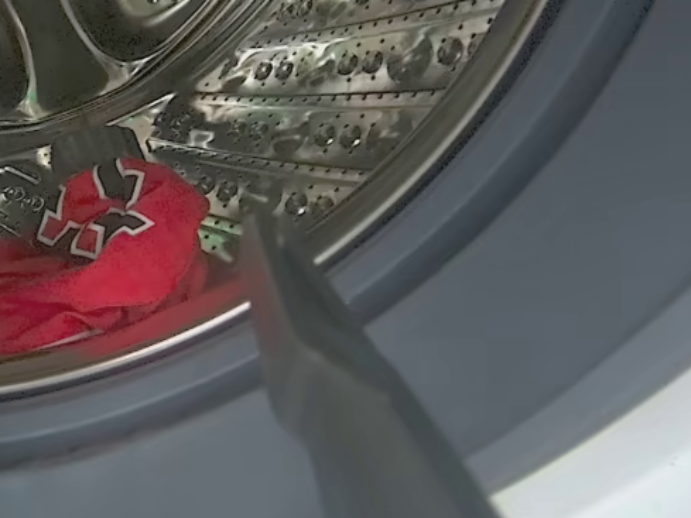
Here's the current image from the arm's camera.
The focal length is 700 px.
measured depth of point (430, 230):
9.0 inches
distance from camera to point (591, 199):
7.5 inches
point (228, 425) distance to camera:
9.1 inches
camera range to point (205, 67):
19.5 inches
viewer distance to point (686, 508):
10.4 inches
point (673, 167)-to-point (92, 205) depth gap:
4.9 inches
